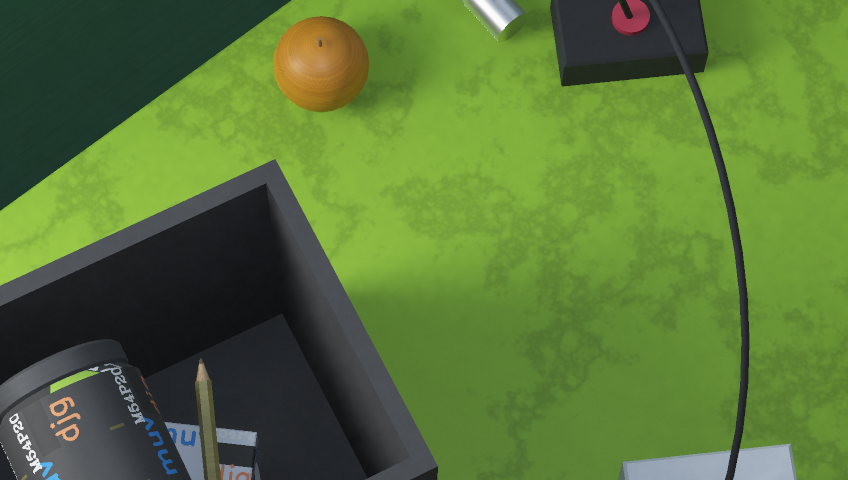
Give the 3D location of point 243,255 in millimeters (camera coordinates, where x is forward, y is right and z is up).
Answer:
(1587, -106, -9)

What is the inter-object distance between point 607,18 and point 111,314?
39.7cm

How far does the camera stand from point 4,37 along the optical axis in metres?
2.027

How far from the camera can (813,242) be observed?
68.16 inches

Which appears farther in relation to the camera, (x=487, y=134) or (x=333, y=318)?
(x=487, y=134)

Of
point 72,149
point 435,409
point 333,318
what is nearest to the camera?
point 333,318

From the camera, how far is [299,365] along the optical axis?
169.5cm

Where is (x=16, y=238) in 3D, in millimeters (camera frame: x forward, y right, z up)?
(1728, -261, 1)

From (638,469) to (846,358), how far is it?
0.181m

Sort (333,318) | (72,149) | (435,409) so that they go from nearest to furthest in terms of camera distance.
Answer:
(333,318) → (435,409) → (72,149)

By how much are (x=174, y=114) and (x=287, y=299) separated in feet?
0.590

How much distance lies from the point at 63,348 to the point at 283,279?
0.140 m

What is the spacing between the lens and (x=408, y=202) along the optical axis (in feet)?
5.705

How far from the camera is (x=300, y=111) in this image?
1.761 m

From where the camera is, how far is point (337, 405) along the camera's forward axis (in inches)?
64.94

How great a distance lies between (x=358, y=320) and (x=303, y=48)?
294 mm

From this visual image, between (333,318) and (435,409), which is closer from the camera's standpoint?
(333,318)

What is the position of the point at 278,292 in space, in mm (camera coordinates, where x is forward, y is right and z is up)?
(1671, -90, -32)

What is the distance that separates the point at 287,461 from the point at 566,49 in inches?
12.66

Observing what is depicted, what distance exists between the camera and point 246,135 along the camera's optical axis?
5.758ft

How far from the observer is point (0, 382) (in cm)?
157.9

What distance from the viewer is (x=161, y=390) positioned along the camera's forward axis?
5.541ft

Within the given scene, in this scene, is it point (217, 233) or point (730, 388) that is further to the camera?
point (730, 388)
